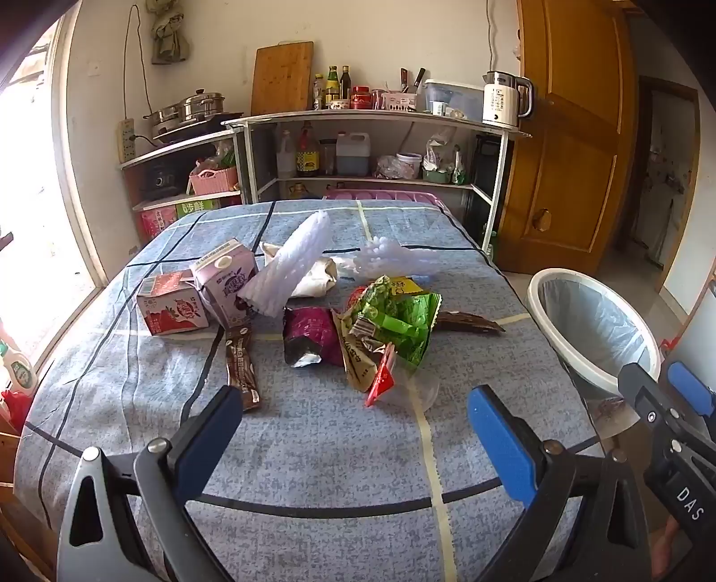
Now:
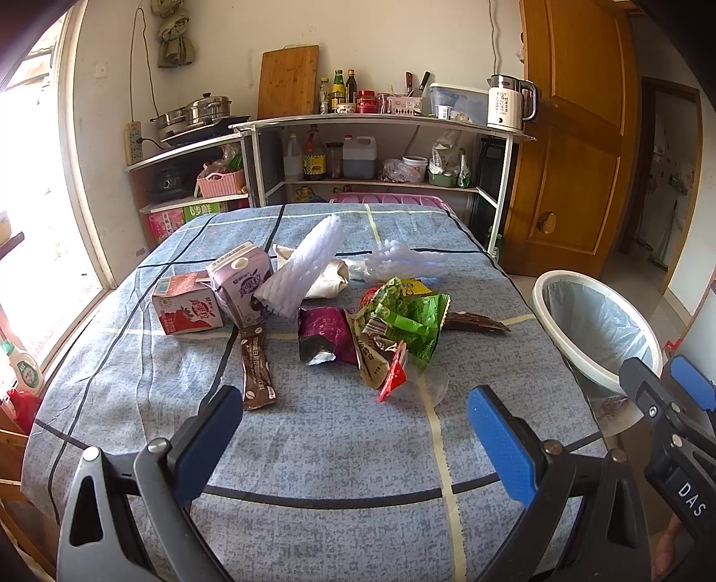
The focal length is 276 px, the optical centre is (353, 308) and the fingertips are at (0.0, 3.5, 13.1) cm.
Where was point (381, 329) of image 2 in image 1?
[369, 330]
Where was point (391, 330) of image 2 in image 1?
[379, 331]
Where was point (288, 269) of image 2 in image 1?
[273, 267]
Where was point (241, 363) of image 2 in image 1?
[225, 365]
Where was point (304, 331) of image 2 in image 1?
[289, 332]
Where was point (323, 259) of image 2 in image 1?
[309, 257]
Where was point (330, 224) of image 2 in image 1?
[317, 221]
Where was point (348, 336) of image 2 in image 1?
[334, 337]
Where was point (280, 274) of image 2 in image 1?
[264, 273]
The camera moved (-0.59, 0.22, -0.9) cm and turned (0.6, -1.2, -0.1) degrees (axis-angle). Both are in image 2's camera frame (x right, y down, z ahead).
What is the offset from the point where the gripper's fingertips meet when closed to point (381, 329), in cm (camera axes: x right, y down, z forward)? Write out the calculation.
Match in image 1: (369, 330)
Lens distortion: small
Corrected for the turn = (369, 330) rotated by (-0.6, 1.2, 0.1) degrees = (375, 333)
Disparity in x = 375 - 381 = -6 px, too small to triangulate
Estimated depth ~ 21.3 cm
Right of the camera = (x - centre x) * depth / focal length = (381 - 353) * 21.3 / 276 = 2.2 cm
Down from the camera = (y - centre y) * depth / focal length = (329 - 308) * 21.3 / 276 = 1.6 cm
Offset = (right, down, depth) - fingertips = (2.2, 1.6, 21.3) - (0.0, 3.5, 13.1) = (2.2, -1.9, 8.2) cm
Would closing now pinch that exact spot? no
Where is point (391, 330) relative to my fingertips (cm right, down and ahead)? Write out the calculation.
Match in image 1: (379, 331)
Lens distortion: small
Corrected for the turn = (379, 331) rotated by (-0.6, 1.2, 0.1) degrees = (385, 334)
Disparity in x = 385 - 391 = -6 px, too small to triangulate
Estimated depth ~ 21.2 cm
Right of the camera = (x - centre x) * depth / focal length = (391 - 353) * 21.2 / 276 = 2.9 cm
Down from the camera = (y - centre y) * depth / focal length = (330 - 308) * 21.2 / 276 = 1.7 cm
Offset = (right, down, depth) - fingertips = (2.9, 1.7, 21.2) - (0.0, 3.5, 13.1) = (2.9, -1.8, 8.1) cm
Would closing now pinch that exact spot? no
